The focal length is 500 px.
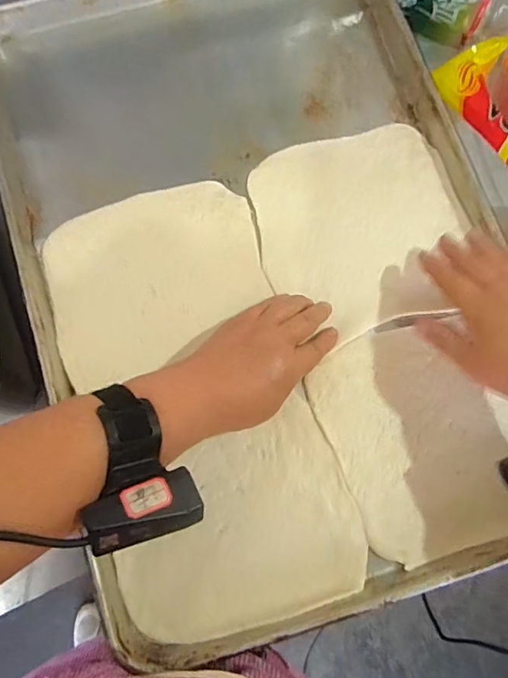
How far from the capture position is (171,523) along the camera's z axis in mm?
300

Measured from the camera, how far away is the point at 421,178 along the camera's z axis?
0.474 m

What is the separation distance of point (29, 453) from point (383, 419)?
0.912 feet

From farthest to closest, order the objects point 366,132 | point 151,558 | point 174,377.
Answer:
point 366,132
point 151,558
point 174,377

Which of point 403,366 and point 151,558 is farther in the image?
point 403,366

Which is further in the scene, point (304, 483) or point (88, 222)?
point (88, 222)

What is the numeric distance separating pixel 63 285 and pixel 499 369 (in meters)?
0.357

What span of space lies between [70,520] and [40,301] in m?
0.201

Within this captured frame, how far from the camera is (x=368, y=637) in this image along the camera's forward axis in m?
1.189

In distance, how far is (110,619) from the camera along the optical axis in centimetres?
35.8

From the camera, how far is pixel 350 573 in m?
0.386

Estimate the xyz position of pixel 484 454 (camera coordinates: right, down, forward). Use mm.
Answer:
(192, 97, 415)

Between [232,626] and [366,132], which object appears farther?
[366,132]

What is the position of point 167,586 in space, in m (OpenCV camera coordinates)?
(-0.067, 0.193, 0.382)

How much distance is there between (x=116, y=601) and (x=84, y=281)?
26.2 cm

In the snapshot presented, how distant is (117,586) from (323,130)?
0.443 meters

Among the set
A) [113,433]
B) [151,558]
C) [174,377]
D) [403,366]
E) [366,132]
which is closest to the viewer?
[113,433]

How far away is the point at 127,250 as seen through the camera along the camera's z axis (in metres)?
0.451

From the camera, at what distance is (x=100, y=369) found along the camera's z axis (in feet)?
1.381

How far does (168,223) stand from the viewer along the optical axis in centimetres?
45.8

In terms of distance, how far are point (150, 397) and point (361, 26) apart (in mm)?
440

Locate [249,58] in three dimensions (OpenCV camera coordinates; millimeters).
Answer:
(-5, -277, 508)

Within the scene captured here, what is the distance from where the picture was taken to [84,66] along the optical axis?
0.508 meters
